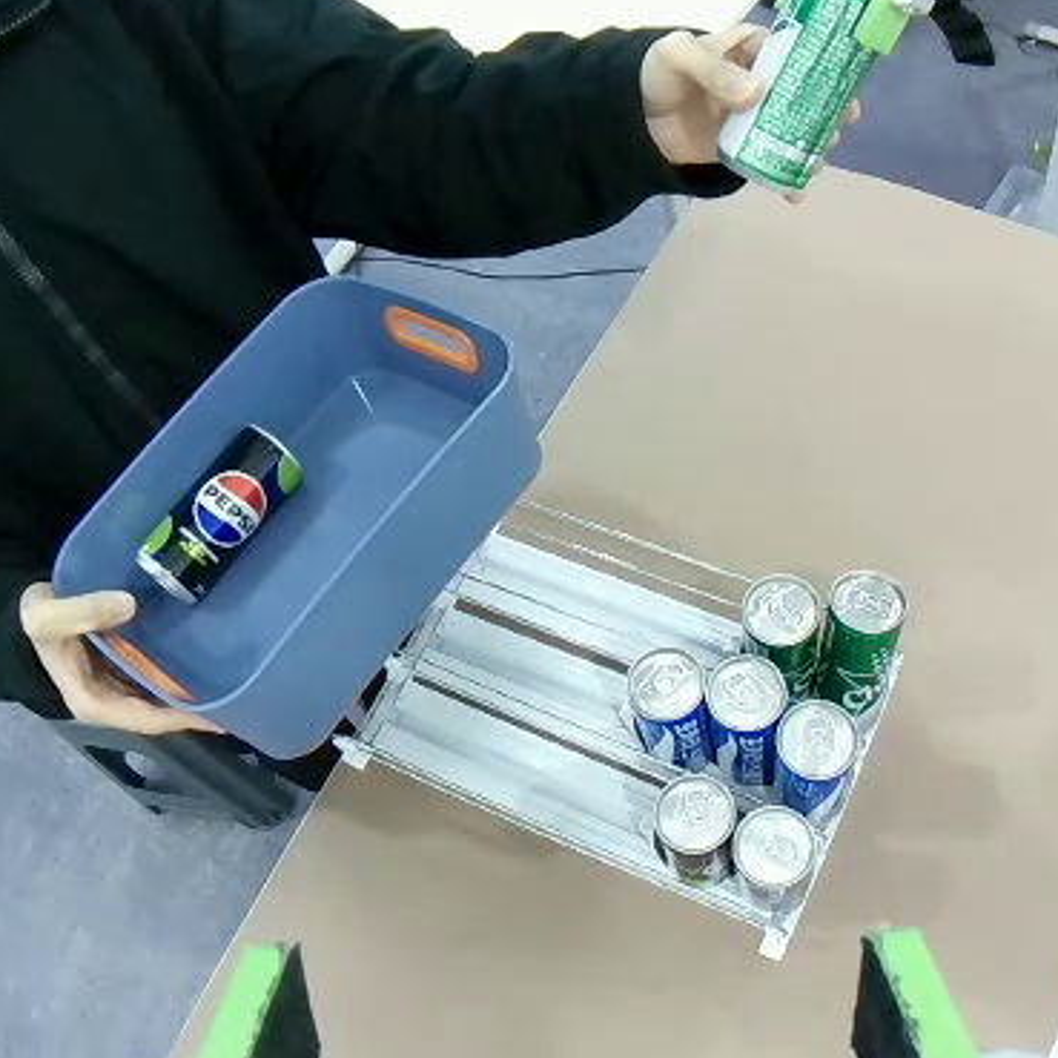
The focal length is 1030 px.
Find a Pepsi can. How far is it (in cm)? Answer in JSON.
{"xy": [253, 477], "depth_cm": 63.4}
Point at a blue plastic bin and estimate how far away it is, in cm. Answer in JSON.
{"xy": [399, 414], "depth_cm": 69.3}
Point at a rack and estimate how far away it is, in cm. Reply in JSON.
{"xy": [503, 701], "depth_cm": 82.0}
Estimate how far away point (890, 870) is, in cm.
72.3
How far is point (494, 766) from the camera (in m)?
0.799
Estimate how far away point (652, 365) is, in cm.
93.7
